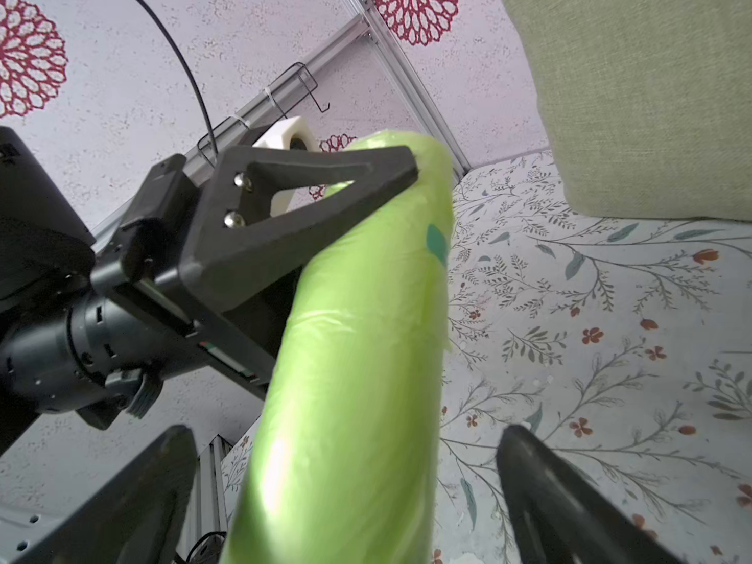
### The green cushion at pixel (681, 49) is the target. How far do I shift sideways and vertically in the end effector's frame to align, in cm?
right 21.3 and up 9.8

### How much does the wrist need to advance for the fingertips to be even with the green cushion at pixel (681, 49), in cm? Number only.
18.8

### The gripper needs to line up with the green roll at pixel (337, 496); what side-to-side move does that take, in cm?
left 0.2

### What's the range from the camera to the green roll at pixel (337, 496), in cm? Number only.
7.7

